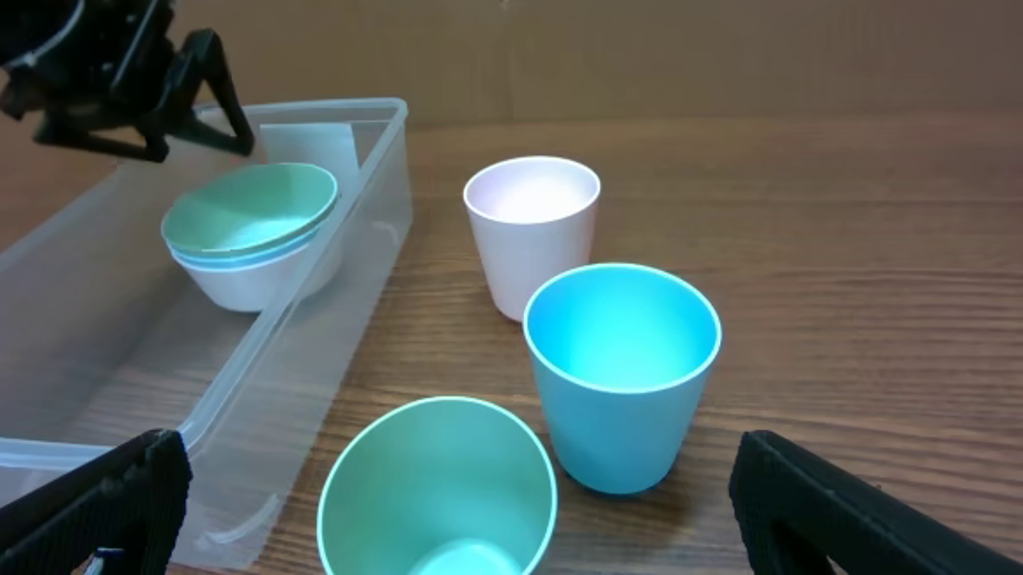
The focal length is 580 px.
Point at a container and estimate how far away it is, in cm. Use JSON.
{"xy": [307, 354], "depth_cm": 27.9}
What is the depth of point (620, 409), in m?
0.210
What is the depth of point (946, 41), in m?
0.492
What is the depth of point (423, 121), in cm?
63.9
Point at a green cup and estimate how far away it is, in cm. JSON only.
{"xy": [436, 487], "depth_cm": 22.6}
